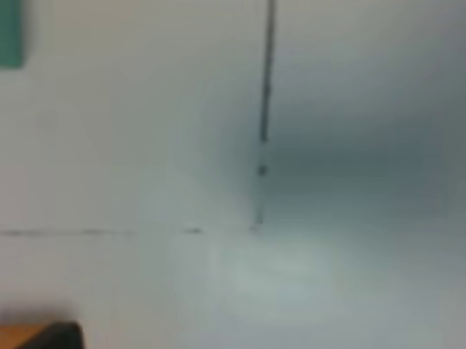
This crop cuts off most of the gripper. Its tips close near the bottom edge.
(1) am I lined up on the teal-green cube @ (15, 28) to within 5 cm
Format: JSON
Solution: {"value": false}
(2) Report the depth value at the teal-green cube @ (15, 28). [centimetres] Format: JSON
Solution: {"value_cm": 21.4}
